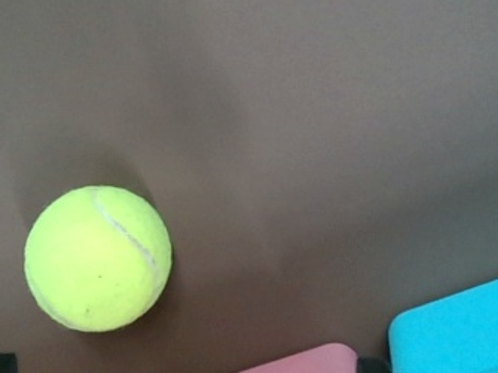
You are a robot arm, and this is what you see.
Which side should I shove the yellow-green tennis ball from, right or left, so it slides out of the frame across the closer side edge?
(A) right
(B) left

(A)

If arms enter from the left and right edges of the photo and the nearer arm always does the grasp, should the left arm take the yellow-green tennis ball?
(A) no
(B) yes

(B)

